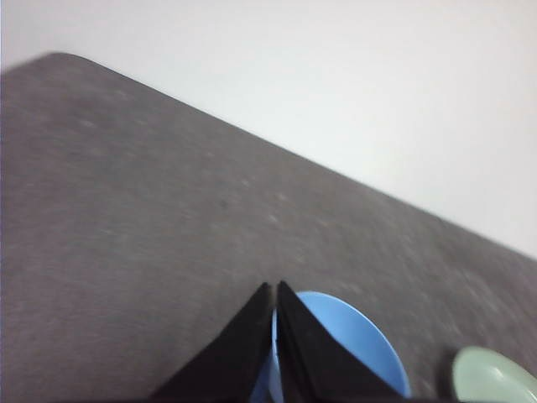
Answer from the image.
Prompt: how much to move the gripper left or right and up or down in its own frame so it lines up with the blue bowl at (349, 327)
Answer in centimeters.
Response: right by 7.3 cm; down by 17.9 cm

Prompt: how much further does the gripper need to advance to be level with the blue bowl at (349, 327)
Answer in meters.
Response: 0.208 m

